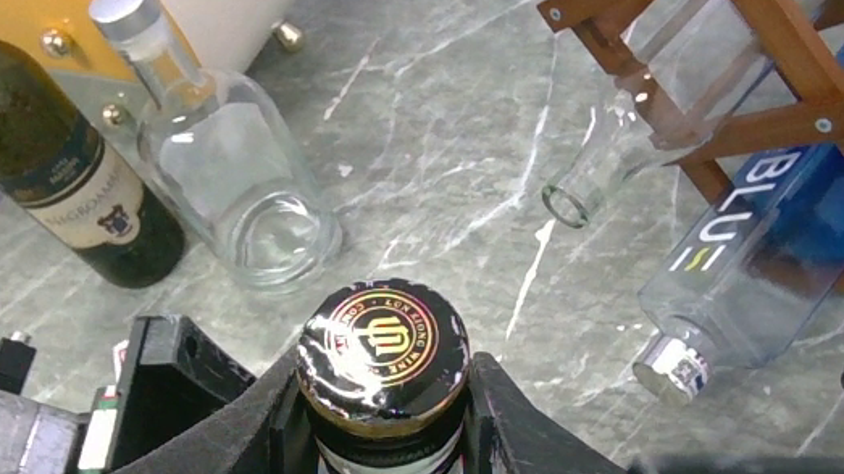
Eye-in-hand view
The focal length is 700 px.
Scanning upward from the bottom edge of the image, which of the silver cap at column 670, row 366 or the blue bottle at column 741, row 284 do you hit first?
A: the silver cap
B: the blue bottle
A

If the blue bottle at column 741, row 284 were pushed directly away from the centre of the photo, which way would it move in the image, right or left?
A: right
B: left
A

